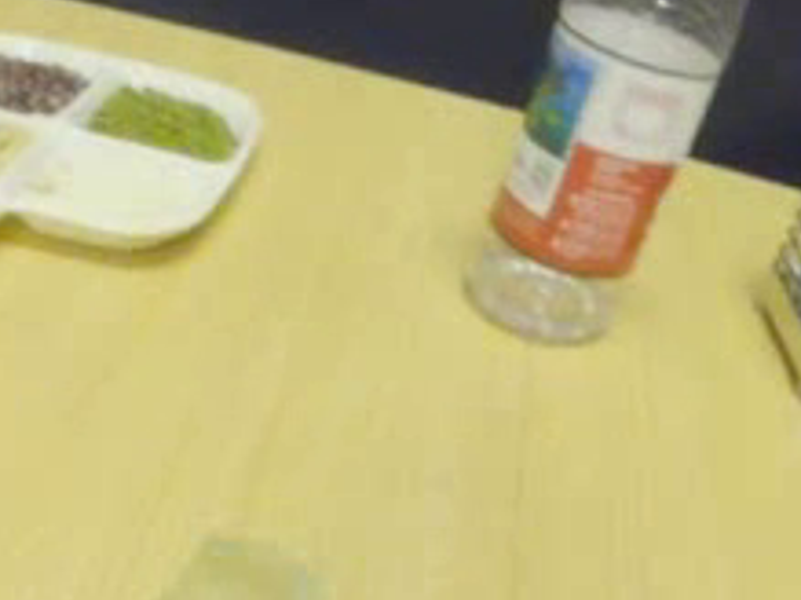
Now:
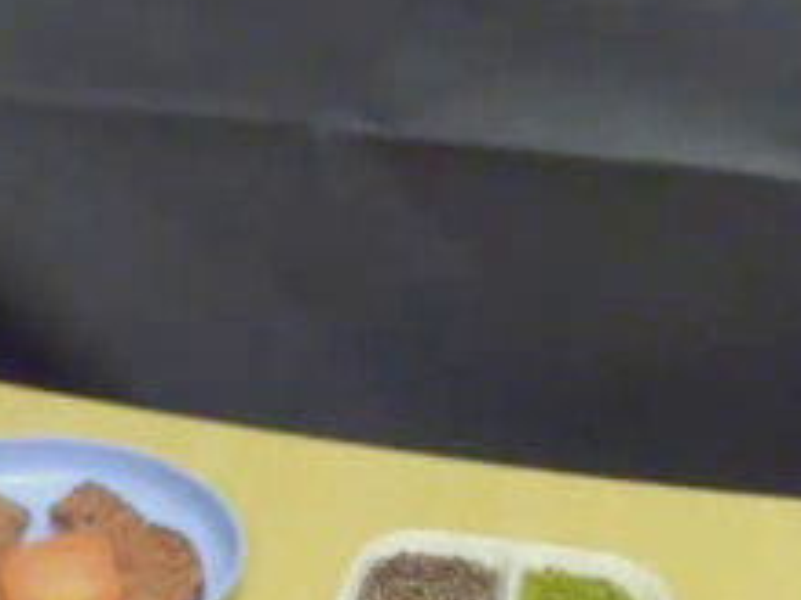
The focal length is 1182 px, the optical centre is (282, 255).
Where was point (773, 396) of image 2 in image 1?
[484, 18]
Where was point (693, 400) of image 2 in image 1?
[396, 11]
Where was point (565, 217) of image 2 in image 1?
out of view
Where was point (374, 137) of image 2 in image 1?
out of view
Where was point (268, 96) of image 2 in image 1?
out of view
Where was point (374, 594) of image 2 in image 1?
out of view
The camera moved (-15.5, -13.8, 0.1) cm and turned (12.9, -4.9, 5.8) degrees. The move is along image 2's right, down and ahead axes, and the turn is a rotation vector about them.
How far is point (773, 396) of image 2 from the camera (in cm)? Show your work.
In image 1: (484, 18)
Lens distortion: too large to triangulate
Estimated depth ≈ 77.9 cm
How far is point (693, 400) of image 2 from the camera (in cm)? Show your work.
In image 1: (396, 11)
Lens distortion: too large to triangulate
Estimated depth ≈ 79.1 cm
